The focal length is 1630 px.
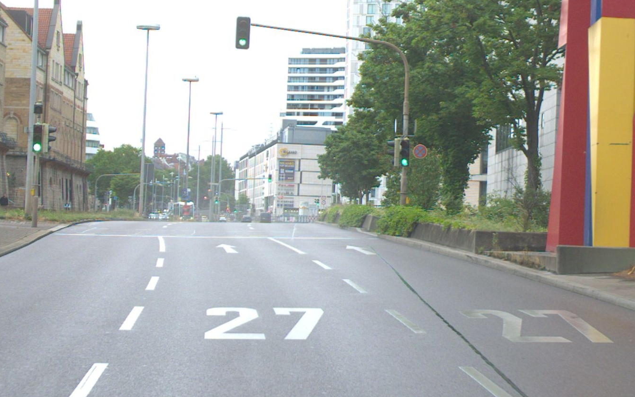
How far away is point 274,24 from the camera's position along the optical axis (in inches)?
1947

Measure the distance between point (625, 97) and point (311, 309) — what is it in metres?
9.92

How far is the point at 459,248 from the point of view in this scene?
34.8m

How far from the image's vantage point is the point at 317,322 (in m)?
17.9

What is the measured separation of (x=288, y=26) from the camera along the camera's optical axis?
4944 cm

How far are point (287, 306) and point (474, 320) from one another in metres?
2.71

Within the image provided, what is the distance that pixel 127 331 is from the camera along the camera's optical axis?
53.2 ft

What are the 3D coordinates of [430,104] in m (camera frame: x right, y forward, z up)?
(3.92, 56.73, 3.25)

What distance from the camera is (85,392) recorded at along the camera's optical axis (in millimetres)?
11636

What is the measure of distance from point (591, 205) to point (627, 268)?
5528mm

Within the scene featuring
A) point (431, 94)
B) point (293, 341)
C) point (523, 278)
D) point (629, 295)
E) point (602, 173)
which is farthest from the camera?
point (431, 94)

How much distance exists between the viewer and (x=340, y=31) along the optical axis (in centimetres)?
4957

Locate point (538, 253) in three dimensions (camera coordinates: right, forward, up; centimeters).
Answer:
(387, 2857, -95)

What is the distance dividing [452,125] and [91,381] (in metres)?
45.5

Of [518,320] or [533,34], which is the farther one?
[533,34]

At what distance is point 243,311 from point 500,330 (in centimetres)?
351

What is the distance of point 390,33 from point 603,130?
26817 millimetres

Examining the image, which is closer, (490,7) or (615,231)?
(615,231)

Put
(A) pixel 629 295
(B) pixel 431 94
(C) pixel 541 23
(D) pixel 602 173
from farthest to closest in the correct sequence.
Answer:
(B) pixel 431 94 → (C) pixel 541 23 → (D) pixel 602 173 → (A) pixel 629 295

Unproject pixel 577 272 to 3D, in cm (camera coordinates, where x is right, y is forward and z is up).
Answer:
(409, 2564, -117)

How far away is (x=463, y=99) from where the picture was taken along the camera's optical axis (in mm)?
55842

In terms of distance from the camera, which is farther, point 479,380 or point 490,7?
point 490,7

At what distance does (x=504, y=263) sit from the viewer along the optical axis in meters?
29.5
